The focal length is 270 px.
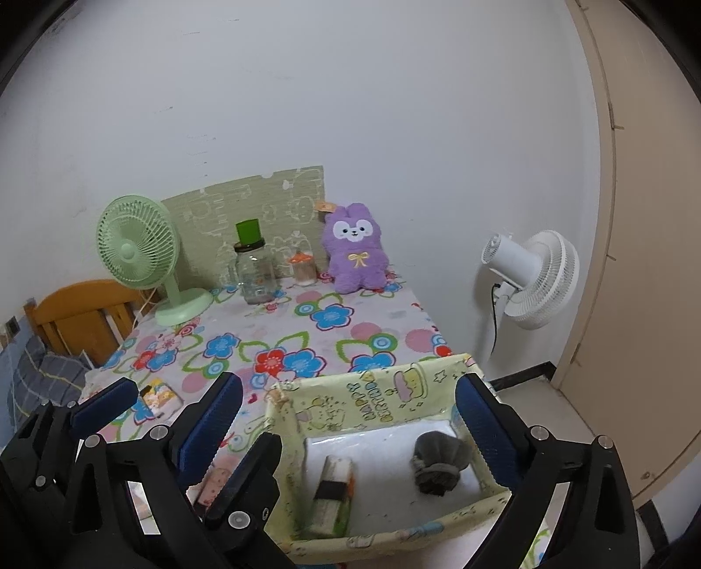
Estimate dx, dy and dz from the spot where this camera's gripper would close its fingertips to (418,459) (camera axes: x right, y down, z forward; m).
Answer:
(0.061, 0.106, 0.075)

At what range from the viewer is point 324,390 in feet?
0.775

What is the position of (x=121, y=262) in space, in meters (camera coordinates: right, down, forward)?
(-0.471, -0.078, 0.409)

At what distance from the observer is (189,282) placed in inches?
27.15

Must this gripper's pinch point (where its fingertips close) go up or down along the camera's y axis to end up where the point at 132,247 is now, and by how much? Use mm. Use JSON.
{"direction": "up", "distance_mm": 142}

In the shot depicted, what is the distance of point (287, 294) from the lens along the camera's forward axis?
618 mm

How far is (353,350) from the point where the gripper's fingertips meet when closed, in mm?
295

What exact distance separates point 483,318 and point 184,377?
2.960 ft

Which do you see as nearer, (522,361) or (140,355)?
(140,355)

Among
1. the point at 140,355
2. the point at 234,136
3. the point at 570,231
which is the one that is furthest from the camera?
the point at 570,231

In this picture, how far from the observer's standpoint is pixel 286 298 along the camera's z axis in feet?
1.979

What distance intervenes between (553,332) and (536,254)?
0.646 metres

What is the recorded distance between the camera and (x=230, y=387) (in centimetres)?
9.7

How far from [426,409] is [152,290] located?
79.2 cm

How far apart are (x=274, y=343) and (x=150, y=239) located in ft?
1.073

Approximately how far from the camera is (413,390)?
247 mm

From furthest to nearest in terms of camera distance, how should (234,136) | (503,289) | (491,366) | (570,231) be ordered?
(491,366), (570,231), (503,289), (234,136)

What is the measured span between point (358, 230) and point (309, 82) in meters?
0.400

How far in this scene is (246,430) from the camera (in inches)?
11.56

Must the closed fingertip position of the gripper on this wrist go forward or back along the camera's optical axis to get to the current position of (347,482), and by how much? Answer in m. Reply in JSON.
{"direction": "forward", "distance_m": 0.050}

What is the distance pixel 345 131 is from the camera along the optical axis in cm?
56.6

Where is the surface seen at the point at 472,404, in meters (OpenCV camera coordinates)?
(0.049, 0.041, 0.092)

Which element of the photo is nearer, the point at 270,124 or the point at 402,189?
the point at 270,124

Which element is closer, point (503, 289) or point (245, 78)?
point (245, 78)

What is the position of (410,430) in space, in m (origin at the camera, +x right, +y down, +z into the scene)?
(0.068, 0.143, 0.267)

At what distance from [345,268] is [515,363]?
95.6 centimetres

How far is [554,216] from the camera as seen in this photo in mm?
711
